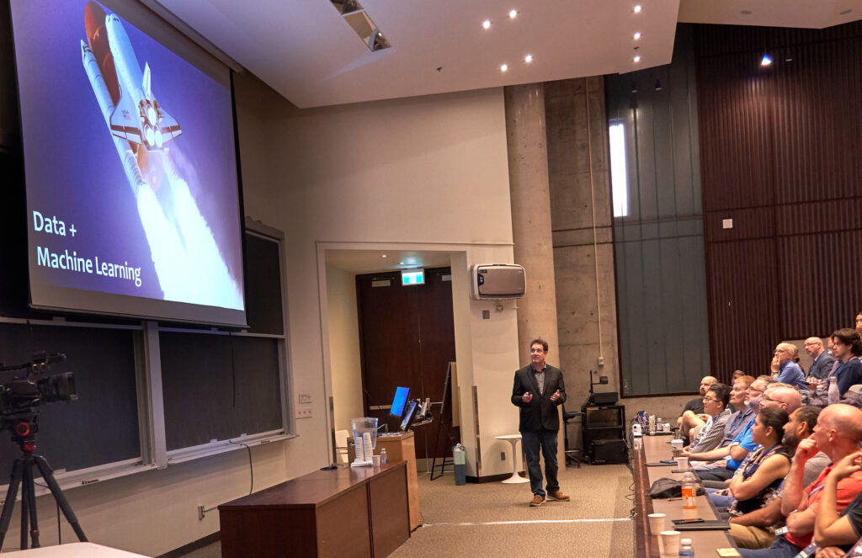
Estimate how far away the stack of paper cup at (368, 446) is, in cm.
638.7
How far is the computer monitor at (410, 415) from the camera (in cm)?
788.5
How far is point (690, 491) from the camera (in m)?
3.603
